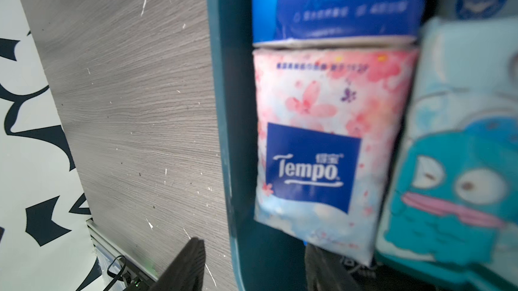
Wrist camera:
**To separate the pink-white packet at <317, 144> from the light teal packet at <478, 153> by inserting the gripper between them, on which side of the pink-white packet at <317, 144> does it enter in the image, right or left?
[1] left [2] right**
2

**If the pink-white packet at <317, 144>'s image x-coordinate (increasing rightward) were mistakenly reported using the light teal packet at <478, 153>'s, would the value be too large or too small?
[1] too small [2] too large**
2

